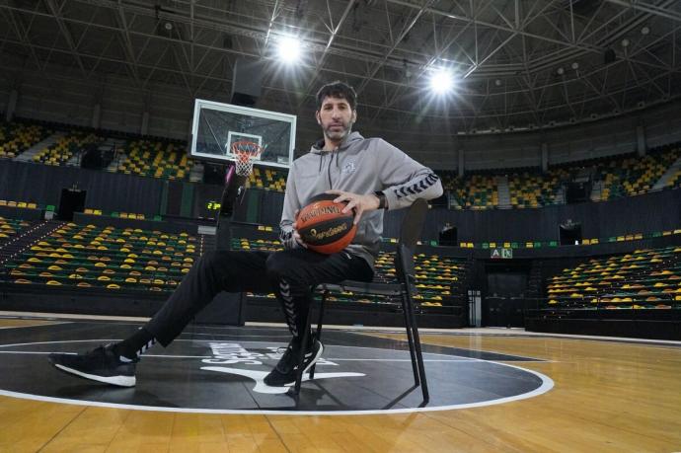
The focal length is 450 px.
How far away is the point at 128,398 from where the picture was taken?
166cm

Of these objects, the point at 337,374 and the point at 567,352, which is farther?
the point at 567,352

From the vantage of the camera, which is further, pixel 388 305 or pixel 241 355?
pixel 388 305

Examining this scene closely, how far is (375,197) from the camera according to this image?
79.0 inches

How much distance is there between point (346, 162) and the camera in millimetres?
2248

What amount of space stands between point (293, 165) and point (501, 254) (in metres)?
16.2

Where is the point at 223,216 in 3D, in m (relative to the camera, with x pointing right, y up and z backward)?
(-1.68, 0.14, -6.51)

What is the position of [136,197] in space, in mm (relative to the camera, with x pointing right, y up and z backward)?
(-7463, 1048, -16562)

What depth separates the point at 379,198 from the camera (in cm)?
202

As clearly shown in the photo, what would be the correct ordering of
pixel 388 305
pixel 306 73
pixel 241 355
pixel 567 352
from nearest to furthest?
1. pixel 241 355
2. pixel 567 352
3. pixel 388 305
4. pixel 306 73

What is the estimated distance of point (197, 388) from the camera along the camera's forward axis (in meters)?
1.94

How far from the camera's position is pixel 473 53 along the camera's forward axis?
55.4 ft

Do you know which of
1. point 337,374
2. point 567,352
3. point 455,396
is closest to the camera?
point 455,396

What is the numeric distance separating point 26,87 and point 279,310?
14102mm

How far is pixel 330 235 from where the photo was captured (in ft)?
6.23

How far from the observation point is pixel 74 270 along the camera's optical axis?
38.3ft

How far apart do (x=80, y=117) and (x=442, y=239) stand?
15.5 meters

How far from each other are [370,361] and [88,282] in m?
10.2

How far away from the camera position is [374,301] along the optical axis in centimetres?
1298

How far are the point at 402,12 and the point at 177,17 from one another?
7.17m

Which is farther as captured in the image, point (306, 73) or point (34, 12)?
point (306, 73)

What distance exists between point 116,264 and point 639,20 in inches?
663

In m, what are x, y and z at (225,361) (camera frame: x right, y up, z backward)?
(-0.75, -0.89, -2.97)
